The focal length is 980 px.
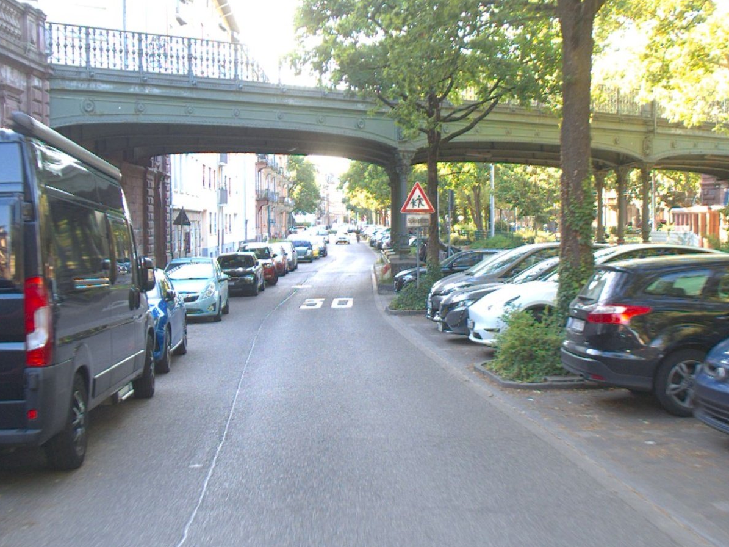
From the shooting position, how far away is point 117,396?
9.70 m

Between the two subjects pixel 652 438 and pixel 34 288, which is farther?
pixel 652 438

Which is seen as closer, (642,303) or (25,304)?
(25,304)

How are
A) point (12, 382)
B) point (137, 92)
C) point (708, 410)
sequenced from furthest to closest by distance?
point (137, 92) → point (708, 410) → point (12, 382)

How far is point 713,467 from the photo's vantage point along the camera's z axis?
719 centimetres

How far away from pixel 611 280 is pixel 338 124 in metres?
24.1

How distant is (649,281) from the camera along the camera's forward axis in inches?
384

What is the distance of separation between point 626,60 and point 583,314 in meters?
21.6

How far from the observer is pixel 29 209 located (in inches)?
261

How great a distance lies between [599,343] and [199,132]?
2613cm

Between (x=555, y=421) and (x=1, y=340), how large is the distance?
498cm

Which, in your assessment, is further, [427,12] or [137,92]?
[137,92]

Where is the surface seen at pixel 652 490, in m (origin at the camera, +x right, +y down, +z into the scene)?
(1.92, 1.37, 6.57)

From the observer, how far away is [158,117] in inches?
1155

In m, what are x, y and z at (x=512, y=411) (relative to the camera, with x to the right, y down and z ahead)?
(1.48, 1.32, 9.90)

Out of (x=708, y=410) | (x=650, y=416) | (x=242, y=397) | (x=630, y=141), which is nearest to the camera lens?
(x=708, y=410)

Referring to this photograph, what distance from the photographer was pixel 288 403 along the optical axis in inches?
418

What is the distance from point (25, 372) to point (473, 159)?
44946 millimetres

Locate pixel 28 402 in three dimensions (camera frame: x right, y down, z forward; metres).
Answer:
(-2.31, 0.84, 6.77)

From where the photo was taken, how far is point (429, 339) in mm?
17378

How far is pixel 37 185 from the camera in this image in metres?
6.84

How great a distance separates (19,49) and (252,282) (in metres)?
11.2

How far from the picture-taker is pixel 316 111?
32661mm
